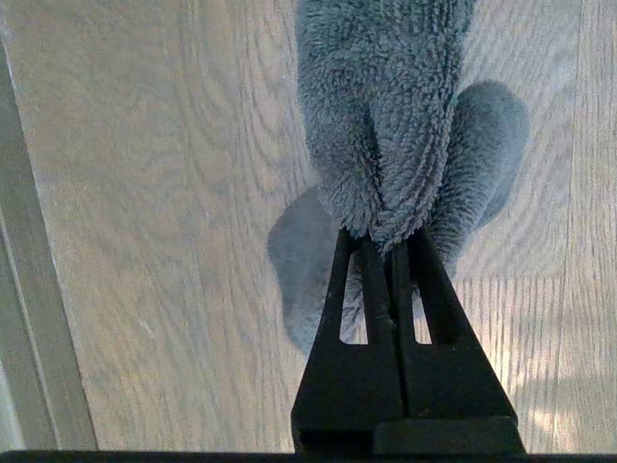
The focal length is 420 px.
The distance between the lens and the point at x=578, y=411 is 27.8 centimetres.
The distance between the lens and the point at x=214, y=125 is 27.1 centimetres.
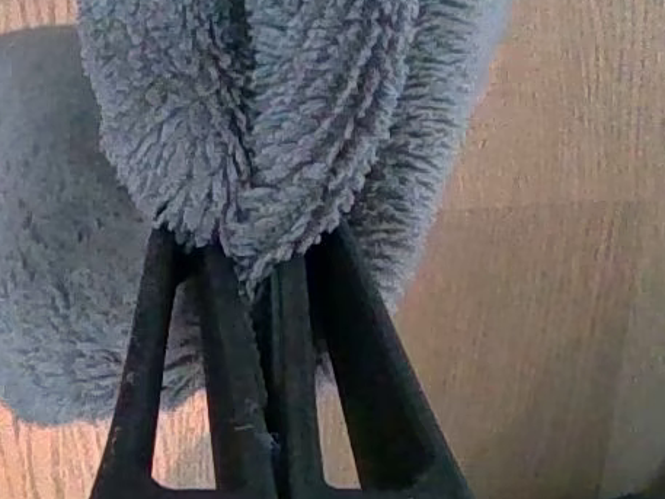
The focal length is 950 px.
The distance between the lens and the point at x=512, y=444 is 58.4 centimetres.
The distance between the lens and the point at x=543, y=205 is 51.9 centimetres.
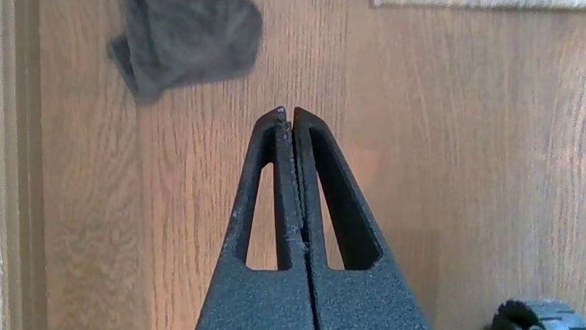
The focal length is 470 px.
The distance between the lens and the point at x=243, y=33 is 55.8 centimetres.
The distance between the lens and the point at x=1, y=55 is 46.2 centimetres.
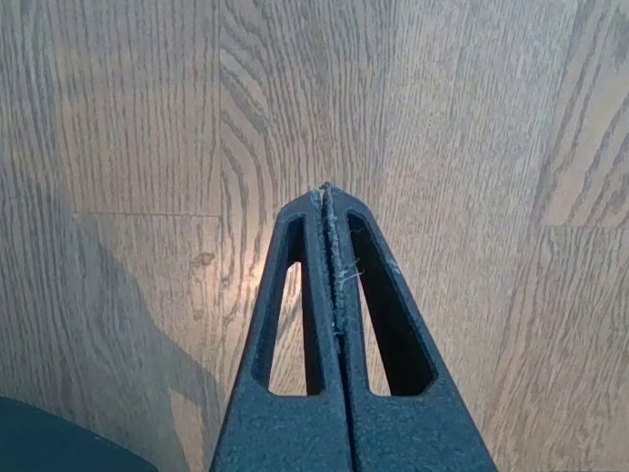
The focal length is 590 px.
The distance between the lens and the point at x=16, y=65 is 41.2 centimetres.
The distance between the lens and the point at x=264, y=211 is 46.6 centimetres.
